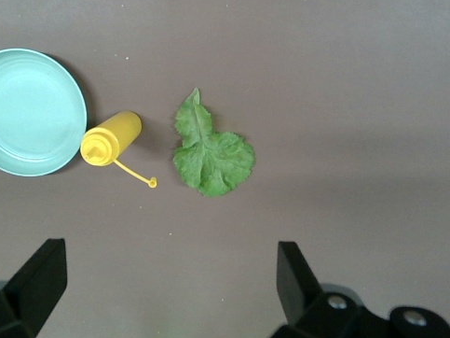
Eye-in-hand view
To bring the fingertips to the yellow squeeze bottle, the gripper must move 10 cm to the left, 0 cm up and 26 cm forward.
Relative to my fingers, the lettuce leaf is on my right.
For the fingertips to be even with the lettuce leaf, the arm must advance 40 cm.
